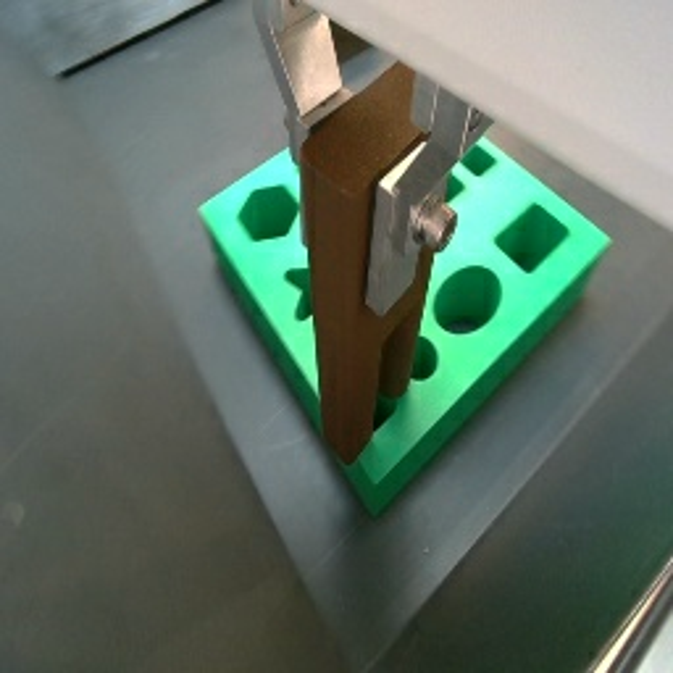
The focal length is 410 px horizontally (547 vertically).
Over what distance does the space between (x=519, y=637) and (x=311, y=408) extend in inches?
6.51

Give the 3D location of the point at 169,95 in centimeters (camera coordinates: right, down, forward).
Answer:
(-20.2, -23.2, 51.8)

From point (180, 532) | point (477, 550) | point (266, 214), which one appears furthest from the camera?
point (266, 214)

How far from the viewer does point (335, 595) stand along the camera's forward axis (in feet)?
0.85

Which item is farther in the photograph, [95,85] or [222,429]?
[95,85]

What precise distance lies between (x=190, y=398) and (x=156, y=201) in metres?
0.21

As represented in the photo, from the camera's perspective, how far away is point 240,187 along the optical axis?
35.8 cm

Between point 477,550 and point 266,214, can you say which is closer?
point 477,550

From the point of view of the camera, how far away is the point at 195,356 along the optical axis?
343mm

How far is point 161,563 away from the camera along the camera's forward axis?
0.669 feet

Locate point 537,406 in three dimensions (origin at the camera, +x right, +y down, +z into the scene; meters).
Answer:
(0.156, 0.037, 0.305)

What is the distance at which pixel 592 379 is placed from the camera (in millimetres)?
312

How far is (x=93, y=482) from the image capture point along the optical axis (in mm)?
208

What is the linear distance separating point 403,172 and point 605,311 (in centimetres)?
31.0

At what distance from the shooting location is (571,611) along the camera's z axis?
9.68 inches

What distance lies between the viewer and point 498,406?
30.7cm

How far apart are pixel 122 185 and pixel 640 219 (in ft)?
1.71

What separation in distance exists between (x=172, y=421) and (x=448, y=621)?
19.9 cm

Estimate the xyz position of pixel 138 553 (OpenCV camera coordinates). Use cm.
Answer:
(-9.3, 7.8, 19.9)

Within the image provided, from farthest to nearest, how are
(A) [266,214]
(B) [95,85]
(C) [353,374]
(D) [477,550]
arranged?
1. (B) [95,85]
2. (A) [266,214]
3. (D) [477,550]
4. (C) [353,374]

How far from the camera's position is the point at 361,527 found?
275 millimetres

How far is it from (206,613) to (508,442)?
21.5cm

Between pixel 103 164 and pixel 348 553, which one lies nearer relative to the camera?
pixel 348 553
